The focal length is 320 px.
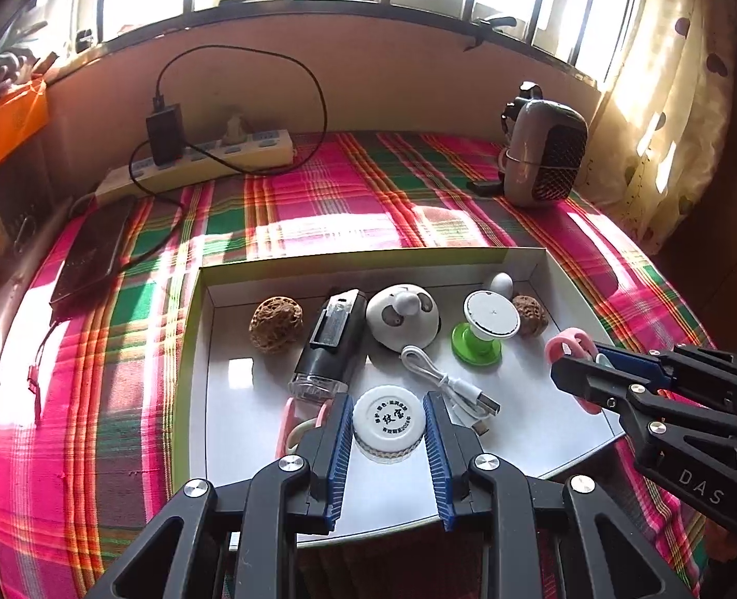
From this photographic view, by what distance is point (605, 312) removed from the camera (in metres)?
0.23

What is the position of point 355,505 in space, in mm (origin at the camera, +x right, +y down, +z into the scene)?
(-7, 93, 123)

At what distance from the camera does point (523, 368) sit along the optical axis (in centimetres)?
18.2

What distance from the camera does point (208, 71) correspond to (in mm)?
316

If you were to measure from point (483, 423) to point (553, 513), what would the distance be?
0.332 feet

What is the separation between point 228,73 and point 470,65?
0.38 metres

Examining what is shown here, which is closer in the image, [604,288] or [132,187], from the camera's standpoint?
[604,288]

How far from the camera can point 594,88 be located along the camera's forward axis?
468 millimetres

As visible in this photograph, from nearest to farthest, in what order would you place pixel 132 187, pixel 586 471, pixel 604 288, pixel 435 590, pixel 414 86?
1. pixel 435 590
2. pixel 586 471
3. pixel 604 288
4. pixel 132 187
5. pixel 414 86

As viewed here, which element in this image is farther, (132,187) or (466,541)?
(132,187)

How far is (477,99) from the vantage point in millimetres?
461

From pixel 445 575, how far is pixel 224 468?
11.5 cm

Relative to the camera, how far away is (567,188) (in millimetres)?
325

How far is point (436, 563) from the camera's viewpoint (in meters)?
0.10

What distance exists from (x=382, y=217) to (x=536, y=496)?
25.4 cm

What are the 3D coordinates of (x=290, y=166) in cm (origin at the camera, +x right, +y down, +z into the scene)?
(-9.2, -15.7, 34.6)

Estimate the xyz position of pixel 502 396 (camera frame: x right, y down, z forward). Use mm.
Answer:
(78, 56, 168)

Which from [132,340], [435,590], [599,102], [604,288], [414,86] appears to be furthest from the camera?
[599,102]

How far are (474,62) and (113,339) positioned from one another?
598mm

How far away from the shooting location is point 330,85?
1.290 ft

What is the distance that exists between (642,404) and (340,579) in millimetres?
145

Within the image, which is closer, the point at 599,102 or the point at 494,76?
the point at 494,76

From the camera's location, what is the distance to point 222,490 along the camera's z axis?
0.222ft
